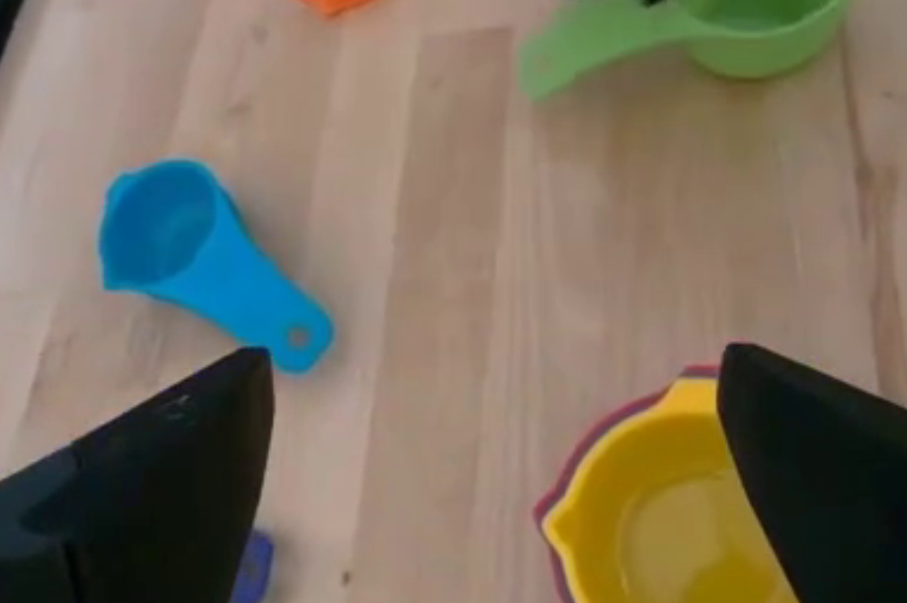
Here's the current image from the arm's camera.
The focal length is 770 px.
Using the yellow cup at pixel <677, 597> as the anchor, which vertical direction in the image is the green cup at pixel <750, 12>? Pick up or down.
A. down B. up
B
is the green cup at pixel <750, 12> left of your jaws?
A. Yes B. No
B
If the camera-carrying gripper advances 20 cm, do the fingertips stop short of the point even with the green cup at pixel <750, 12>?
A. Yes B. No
A
